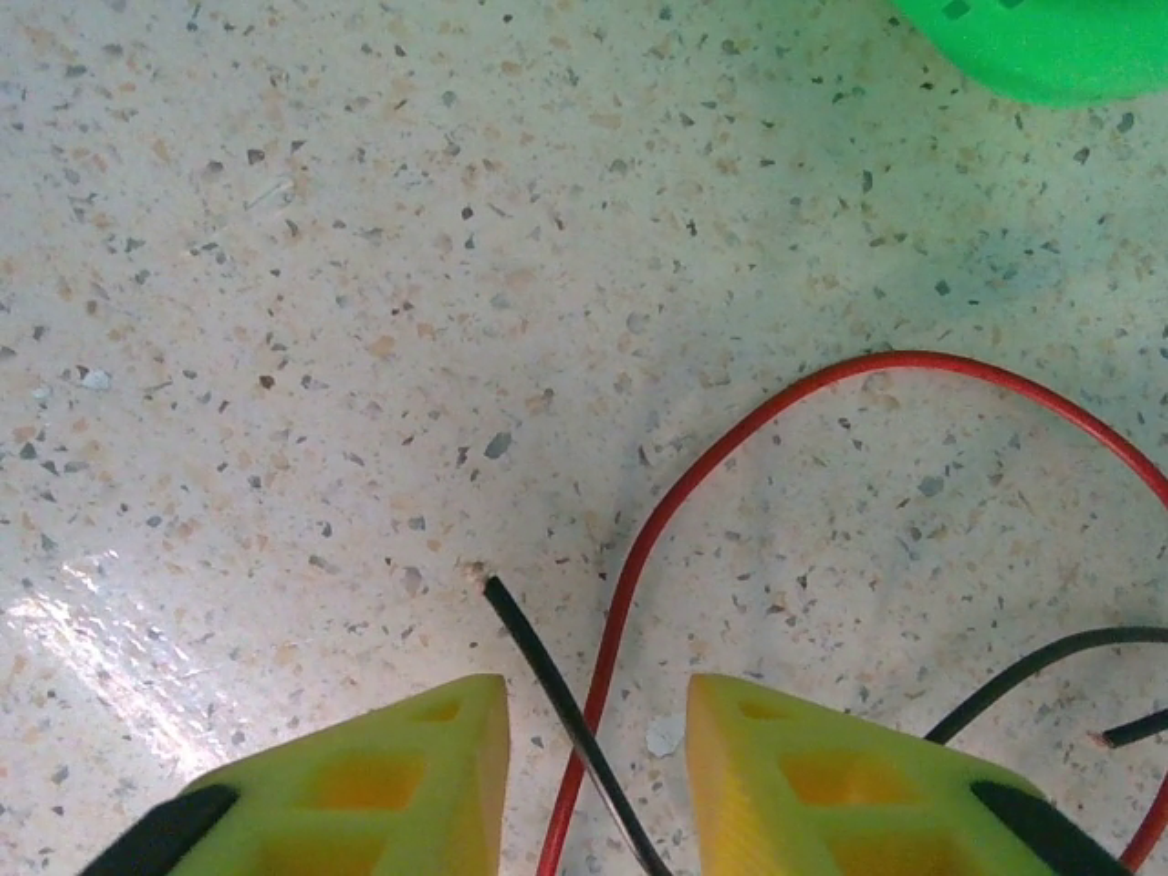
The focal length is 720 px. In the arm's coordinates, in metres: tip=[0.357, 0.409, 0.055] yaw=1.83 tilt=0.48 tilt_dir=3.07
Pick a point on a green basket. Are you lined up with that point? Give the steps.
Green basket: pixel (1032, 50)
Where the gripper would land: (562, 632)
Gap right in the picture: about 0.073 m
Gap up in the picture: about 0.097 m
Picture right, in the arm's axes = (cos(yaw), sin(yaw)) = (cos(1.83), sin(1.83)) = (-0.256, 0.967)
Picture up, in the arm's axes = (-sin(yaw), cos(yaw)) = (-0.967, -0.256)
Move = gap right * picture right + gap up * picture up = 0.073 * (-0.256, 0.967) + 0.097 * (-0.967, -0.256) = (-0.112, 0.046) m
Goal = tip + move = (0.357, 0.409) + (-0.112, 0.046) = (0.245, 0.455) m
Distance to move = sqrt((-0.112)^2 + 0.046^2) = 0.121 m
Lined up (within 0.02 m)? 0.121 >= 0.02, so no
